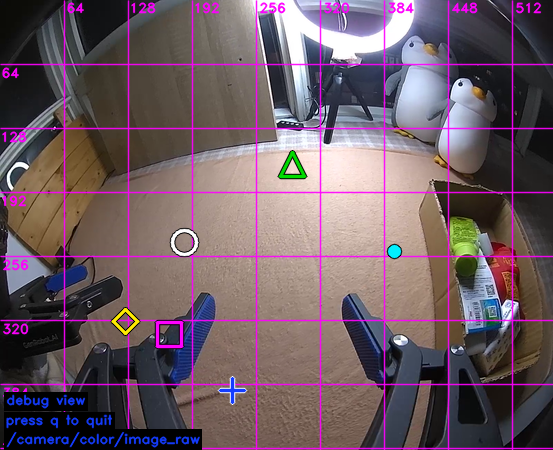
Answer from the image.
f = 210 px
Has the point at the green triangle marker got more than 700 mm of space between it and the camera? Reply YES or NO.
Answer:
NO
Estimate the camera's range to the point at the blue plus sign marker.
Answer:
188 mm
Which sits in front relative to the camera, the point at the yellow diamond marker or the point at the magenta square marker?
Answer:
the point at the magenta square marker
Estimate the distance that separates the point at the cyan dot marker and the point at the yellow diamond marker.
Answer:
409 mm
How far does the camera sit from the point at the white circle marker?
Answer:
321 mm
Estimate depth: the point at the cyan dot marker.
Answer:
252 mm
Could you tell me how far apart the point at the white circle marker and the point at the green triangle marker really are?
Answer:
240 mm
